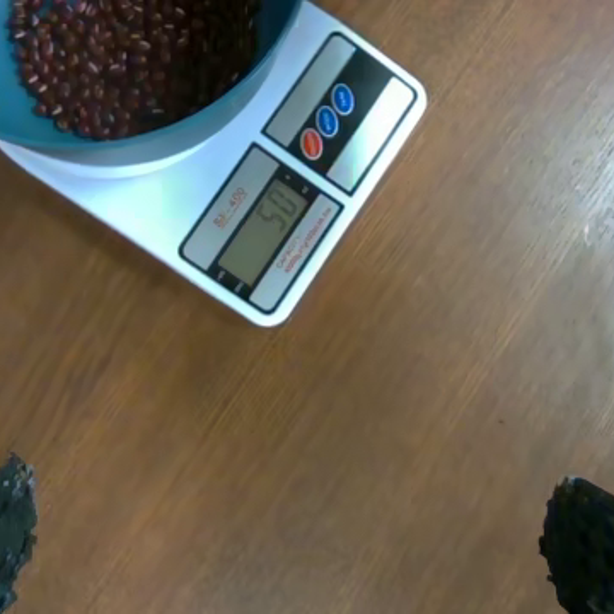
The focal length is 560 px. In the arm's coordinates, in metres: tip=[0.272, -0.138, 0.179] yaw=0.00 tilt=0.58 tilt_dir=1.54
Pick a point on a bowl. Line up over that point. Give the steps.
Bowl: pixel (77, 77)
Spot straight below the gripper: (289, 419)
Gap right in the image ≈ -0.100 m
Gap up in the image ≈ 0.157 m
Image right, in the arm's axes = (cos(yaw), sin(yaw)) = (cos(0.00), sin(0.00)) = (1.000, 0.000)
Image up, in the arm's axes = (-sin(yaw), cos(yaw)) = (0.000, 1.000)
Move = gap right × image right + gap up × image up = -0.100 × (1.000, 0.000) + 0.157 × (0.000, 1.000) = (-0.100, 0.157) m
Target = tip + move = (0.272, -0.138) + (-0.100, 0.157) = (0.172, 0.019) m
Length of the move = √((-0.100)² + 0.157²) = 0.186 m
Lined up before the move (within 0.02 m)? 0.186 ≥ 0.02, so no
